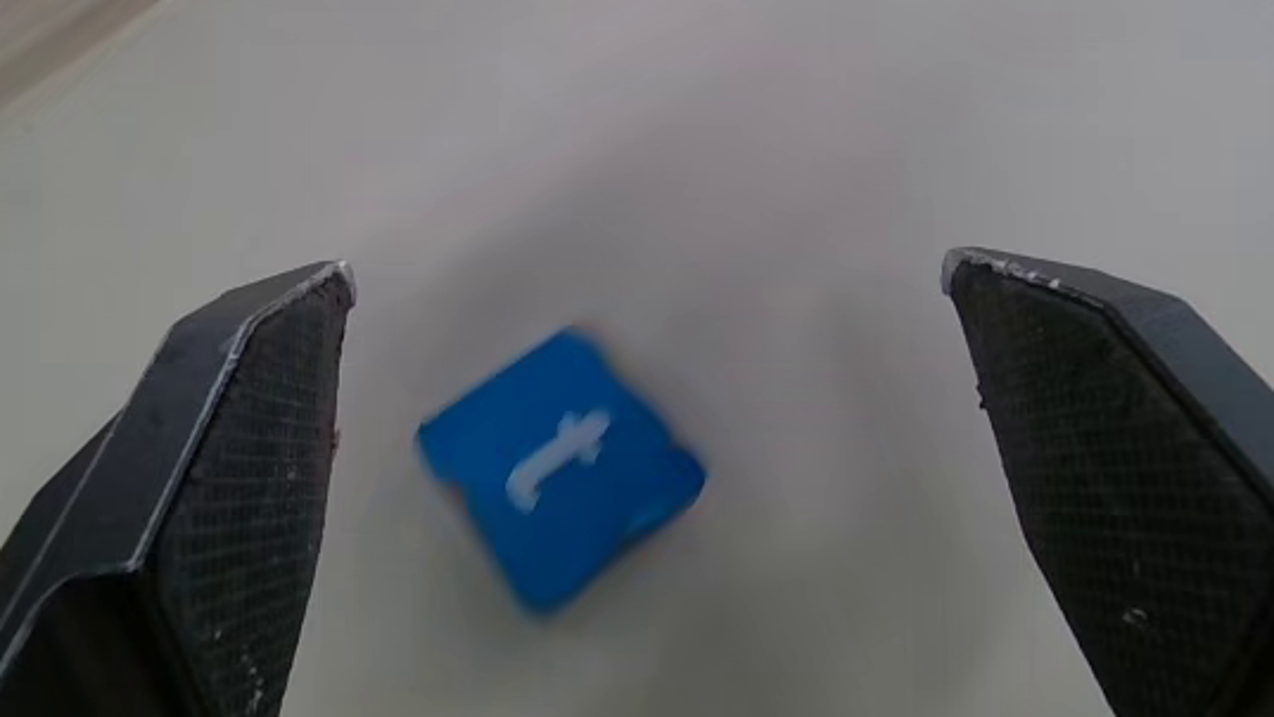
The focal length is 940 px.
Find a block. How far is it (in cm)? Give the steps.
Position in the image: (563, 464)
Edges: (498, 374), (621, 549)
Size in pixels = sqrt((621 - 498)**2 + (549 - 374)**2) = 214 px
True size ~ 3.1 cm
Depth = focal length * true size / size in pixels = 940 * 3.1 / 214 = 13.6 cm
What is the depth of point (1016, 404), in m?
0.09
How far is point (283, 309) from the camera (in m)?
0.08
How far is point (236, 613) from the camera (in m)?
0.07
